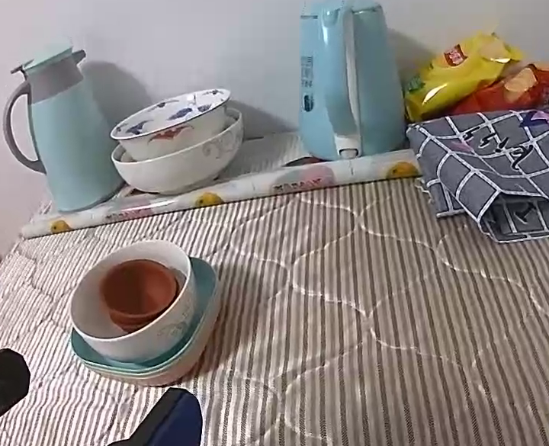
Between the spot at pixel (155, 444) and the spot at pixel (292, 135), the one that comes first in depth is the spot at pixel (155, 444).
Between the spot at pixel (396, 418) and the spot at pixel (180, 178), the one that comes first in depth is the spot at pixel (396, 418).
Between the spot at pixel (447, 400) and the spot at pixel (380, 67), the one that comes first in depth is the spot at pixel (447, 400).
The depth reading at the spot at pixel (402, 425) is 31.1 cm.
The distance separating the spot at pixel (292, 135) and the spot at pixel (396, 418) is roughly 51.2 cm.
